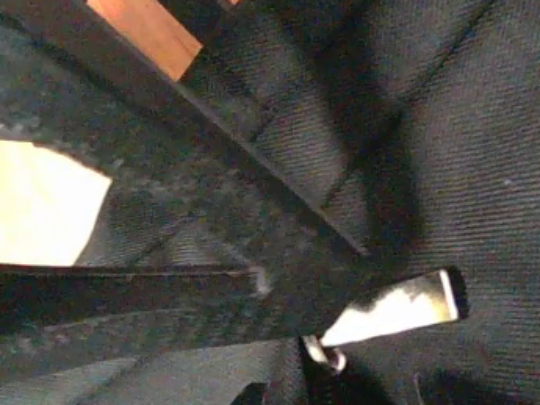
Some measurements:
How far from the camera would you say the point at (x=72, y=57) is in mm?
67
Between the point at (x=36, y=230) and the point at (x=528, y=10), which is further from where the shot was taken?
point at (x=36, y=230)
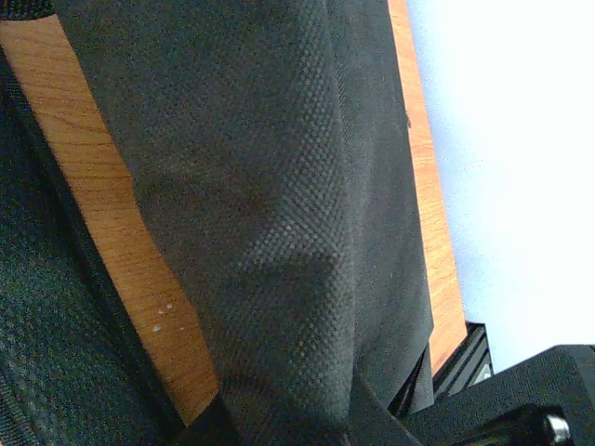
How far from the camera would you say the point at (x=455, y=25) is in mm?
617
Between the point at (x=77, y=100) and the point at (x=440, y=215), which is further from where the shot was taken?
point at (x=440, y=215)
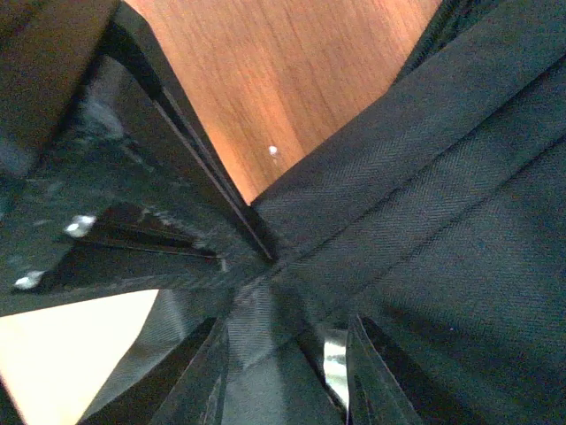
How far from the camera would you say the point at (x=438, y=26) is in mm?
155
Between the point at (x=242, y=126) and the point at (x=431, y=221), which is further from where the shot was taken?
point at (x=242, y=126)
